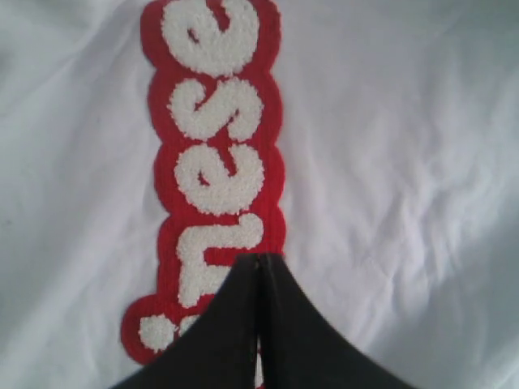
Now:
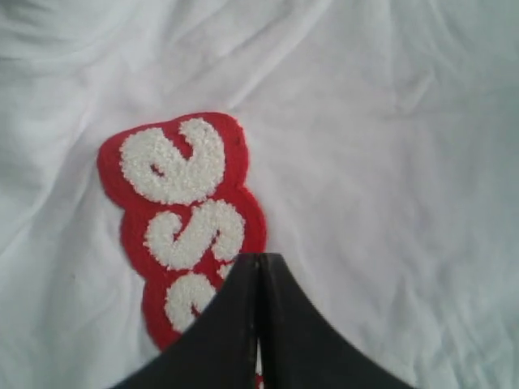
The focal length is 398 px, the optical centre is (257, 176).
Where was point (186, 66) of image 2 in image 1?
out of view
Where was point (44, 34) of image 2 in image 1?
out of view
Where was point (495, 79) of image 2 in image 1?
out of view
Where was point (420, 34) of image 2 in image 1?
out of view
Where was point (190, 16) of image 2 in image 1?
out of view
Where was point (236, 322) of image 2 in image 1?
on the gripper
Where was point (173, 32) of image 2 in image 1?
out of view
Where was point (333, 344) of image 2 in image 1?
on the gripper
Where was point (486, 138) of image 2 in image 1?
out of view
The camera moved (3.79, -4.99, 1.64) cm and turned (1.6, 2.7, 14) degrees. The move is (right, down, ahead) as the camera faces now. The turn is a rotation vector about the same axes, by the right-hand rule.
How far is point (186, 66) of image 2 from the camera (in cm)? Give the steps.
Match in image 1: out of view, so can't triangulate
Depth by eye ≈ 19.6 cm
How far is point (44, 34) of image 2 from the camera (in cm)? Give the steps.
Match in image 1: out of view, so can't triangulate
Depth by eye ≈ 14.0 cm
